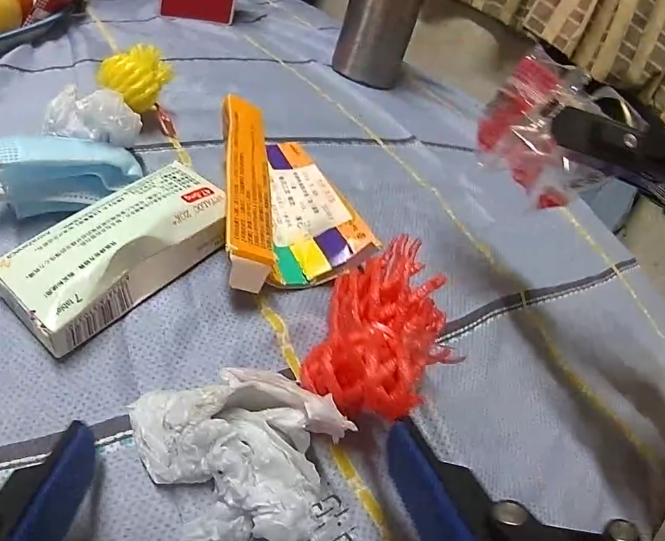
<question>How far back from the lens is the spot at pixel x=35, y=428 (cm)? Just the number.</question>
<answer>10.6</answer>
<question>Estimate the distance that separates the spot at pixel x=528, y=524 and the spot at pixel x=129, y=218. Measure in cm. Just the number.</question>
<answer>16.1</answer>
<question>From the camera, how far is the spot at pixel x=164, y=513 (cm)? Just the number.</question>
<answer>10.5</answer>
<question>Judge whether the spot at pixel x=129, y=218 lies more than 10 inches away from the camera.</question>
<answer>Nope</answer>
